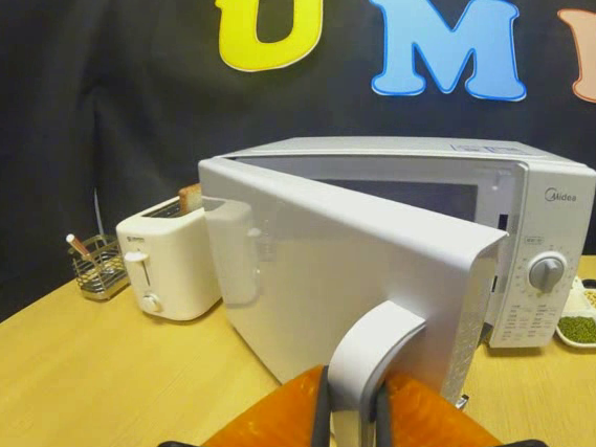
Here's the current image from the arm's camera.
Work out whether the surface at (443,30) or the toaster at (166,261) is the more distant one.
The surface at (443,30) is the farther one.
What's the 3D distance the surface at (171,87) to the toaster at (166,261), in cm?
Looks like 61.3 cm.
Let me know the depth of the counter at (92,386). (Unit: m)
0.321 m from the camera.
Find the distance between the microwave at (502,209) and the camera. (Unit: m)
Estimated at 0.252 m.
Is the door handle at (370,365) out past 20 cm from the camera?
no
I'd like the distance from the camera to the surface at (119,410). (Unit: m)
Maybe 0.285 m.
